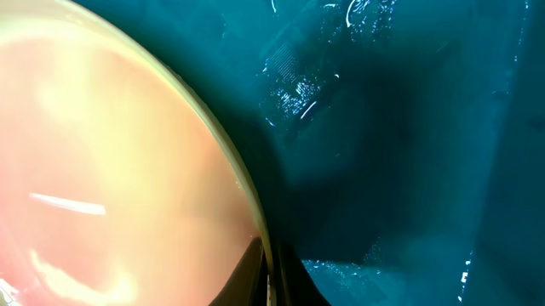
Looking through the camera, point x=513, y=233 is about 7 centimeters away.
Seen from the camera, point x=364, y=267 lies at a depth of 9 centimeters.
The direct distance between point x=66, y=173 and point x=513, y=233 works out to 15 centimeters.
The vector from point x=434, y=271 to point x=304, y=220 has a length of 4 centimeters.
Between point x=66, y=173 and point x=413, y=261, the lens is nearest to point x=413, y=261.
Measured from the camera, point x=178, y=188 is 10 centimeters away.
